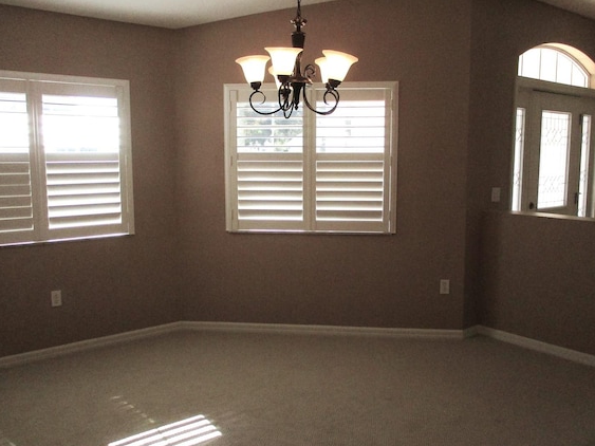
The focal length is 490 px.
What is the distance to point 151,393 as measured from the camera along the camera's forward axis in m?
3.11

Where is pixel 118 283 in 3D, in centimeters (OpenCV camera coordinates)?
(-144, 49, 401)

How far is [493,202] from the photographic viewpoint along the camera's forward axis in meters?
3.95

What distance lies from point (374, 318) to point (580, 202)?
2.60 m

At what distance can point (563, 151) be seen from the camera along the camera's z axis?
15.3 feet

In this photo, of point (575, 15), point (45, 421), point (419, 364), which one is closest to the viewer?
point (45, 421)

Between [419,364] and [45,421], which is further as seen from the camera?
[419,364]

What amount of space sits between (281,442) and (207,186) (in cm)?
224

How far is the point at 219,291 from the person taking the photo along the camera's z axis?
423 centimetres

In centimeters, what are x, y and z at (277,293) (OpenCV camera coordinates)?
(-17, 59, 413)

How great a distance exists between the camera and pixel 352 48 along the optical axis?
3.77 meters

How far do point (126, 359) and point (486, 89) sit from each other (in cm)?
340

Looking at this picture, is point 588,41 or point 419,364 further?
point 588,41

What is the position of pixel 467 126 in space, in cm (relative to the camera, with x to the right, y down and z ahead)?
(128, -73, 370)

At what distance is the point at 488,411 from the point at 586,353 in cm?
112

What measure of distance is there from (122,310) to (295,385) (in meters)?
1.68

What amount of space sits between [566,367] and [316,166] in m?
2.28

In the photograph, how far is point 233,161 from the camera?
13.2 feet

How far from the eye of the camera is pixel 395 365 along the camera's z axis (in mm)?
3466

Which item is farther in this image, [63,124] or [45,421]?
[63,124]

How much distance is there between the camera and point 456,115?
3719 mm

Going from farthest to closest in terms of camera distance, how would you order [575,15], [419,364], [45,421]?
[575,15], [419,364], [45,421]

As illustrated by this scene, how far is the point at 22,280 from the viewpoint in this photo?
361 cm
